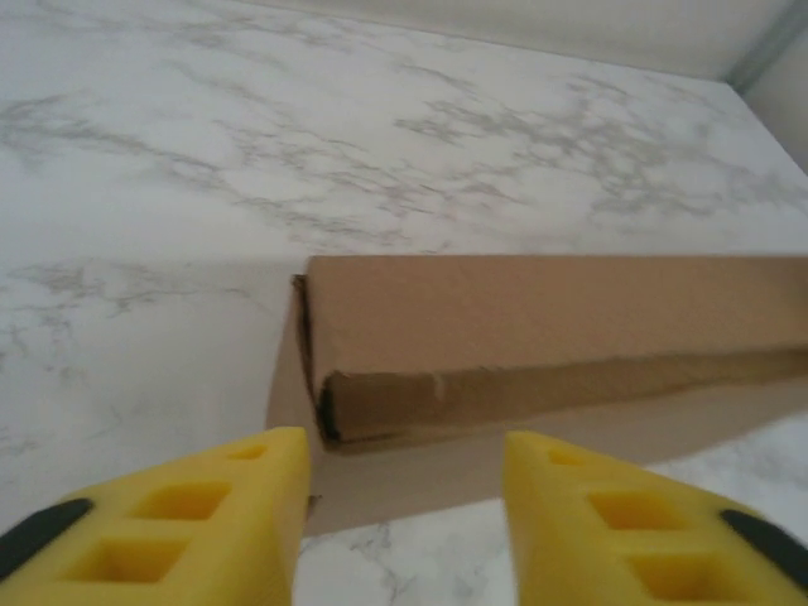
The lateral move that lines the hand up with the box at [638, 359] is 0.069 metres to the right.
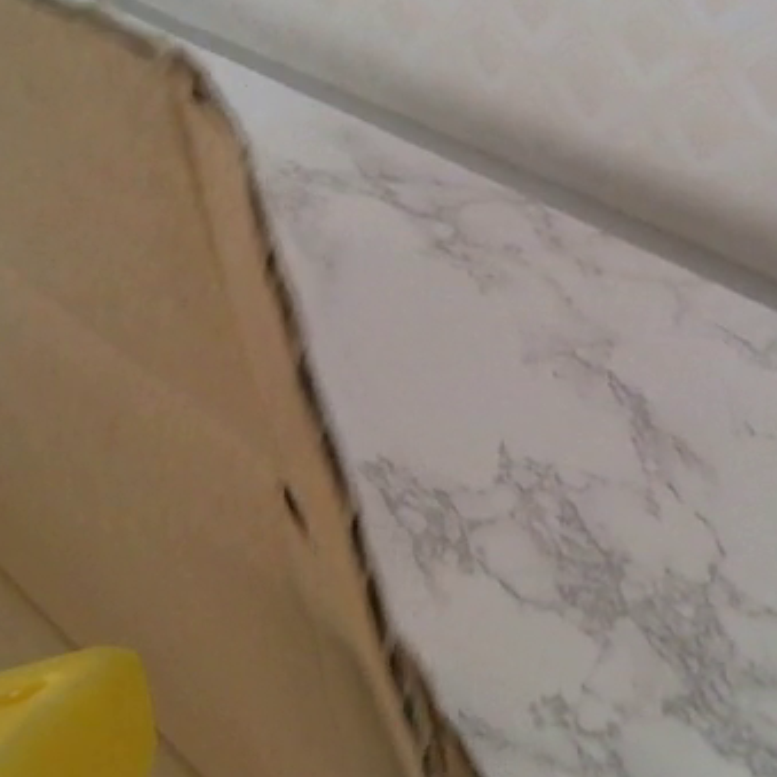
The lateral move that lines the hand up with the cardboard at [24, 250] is 0.056 metres to the left.
